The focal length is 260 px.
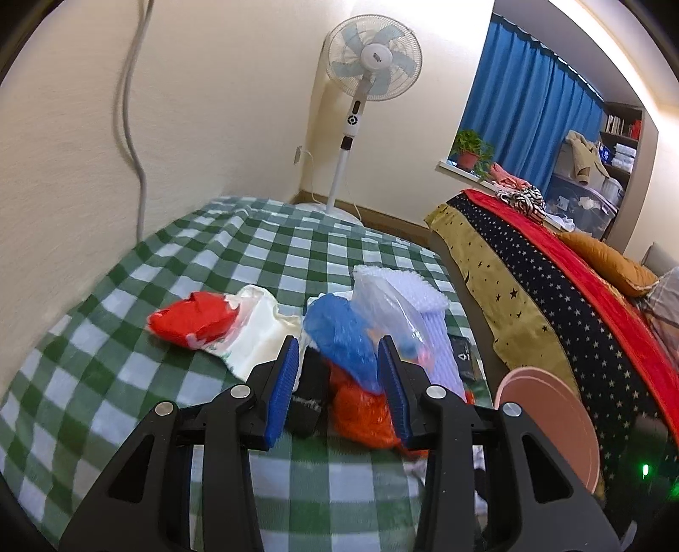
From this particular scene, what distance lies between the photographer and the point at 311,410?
0.17 m

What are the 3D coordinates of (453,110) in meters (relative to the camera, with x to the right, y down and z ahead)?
(0.642, -0.948, 1.159)

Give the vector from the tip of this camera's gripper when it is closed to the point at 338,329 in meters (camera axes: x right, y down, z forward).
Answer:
(-0.001, -0.004, 0.024)

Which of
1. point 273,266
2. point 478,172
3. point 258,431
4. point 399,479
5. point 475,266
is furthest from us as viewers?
point 478,172

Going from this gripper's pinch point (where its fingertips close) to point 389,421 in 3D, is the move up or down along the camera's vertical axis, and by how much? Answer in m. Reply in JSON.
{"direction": "down", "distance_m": 0.065}

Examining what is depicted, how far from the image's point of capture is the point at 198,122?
32.1 cm

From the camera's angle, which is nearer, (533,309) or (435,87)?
(533,309)

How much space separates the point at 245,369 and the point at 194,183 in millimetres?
353

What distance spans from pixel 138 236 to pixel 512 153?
2501 mm

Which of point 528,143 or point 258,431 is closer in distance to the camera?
point 258,431

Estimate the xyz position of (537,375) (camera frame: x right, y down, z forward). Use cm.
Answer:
(30.9, 15.3, 30.1)

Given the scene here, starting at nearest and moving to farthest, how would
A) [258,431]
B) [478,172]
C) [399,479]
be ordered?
[258,431]
[399,479]
[478,172]

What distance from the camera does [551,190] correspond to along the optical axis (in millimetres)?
1771

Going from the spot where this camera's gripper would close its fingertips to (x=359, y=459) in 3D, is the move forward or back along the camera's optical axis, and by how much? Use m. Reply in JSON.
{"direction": "forward", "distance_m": 0.034}

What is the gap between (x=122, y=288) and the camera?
0.678 ft

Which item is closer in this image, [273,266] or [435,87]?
[273,266]

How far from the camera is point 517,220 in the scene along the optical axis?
649mm

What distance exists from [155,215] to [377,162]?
50.86 inches

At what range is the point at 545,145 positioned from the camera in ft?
5.28

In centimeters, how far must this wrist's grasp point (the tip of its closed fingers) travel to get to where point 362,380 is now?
4.3

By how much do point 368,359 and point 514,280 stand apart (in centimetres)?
56.0

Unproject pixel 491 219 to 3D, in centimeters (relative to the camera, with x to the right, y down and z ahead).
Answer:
(47.8, -18.2, 71.1)

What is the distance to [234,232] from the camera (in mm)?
374

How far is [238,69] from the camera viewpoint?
351 mm

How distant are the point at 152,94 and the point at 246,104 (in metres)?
0.31

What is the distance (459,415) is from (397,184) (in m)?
1.52

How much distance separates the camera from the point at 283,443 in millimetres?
162
